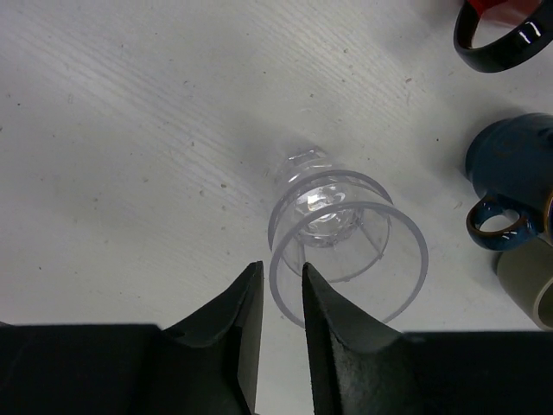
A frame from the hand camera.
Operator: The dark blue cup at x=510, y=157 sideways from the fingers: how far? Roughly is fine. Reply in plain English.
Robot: It comes to 13 cm to the right.
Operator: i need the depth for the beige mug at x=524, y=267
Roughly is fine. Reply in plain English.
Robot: I'd estimate 24 cm.
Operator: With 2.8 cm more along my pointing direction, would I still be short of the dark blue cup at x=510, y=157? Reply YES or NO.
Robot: YES
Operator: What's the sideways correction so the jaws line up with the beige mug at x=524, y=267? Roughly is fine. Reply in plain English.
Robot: About 17 cm to the right, I think.
